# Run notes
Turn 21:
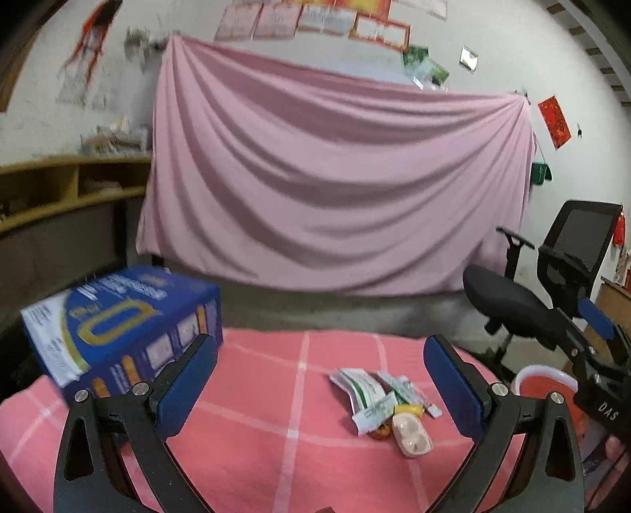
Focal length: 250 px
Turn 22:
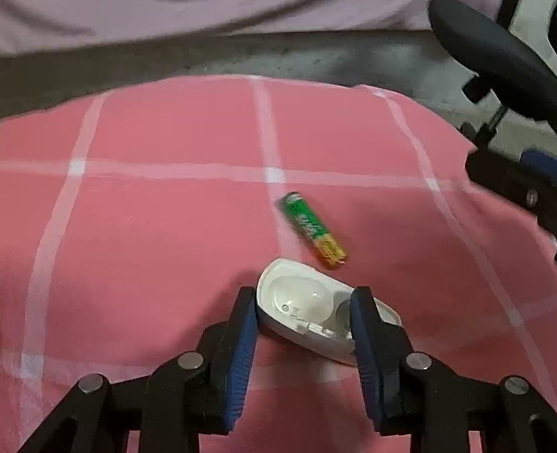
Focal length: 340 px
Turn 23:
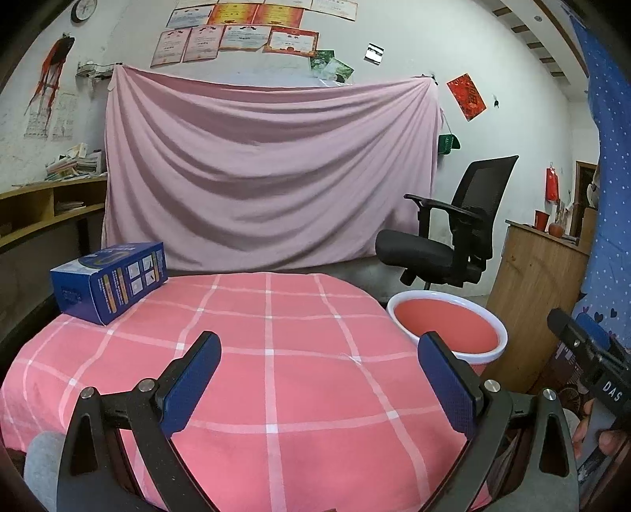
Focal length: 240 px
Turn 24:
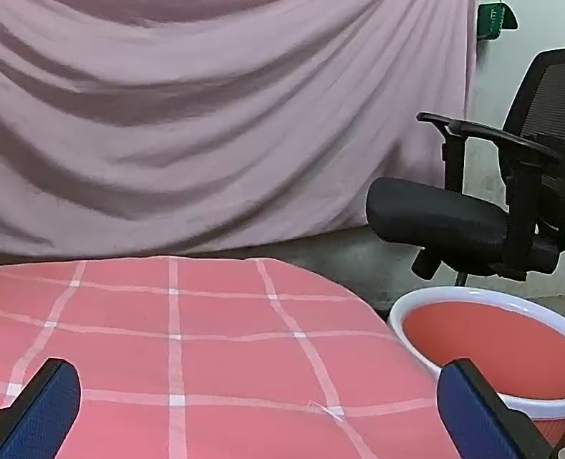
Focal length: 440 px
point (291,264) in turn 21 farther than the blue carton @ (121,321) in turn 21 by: 88 centimeters
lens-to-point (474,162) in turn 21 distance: 90 centimeters
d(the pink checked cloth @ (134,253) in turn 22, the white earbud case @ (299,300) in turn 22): 7 centimeters
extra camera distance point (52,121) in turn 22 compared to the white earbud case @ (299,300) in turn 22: 4 centimeters
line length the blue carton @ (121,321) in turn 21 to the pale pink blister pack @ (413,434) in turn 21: 24 centimeters
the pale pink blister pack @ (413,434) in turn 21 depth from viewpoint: 15 centimeters
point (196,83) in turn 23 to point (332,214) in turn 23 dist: 99 centimeters
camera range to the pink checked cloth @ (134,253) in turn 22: 12 centimeters
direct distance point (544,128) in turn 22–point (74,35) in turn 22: 221 centimeters
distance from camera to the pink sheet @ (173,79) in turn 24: 106 centimeters
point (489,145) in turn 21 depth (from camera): 87 centimeters
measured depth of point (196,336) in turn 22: 11 centimeters
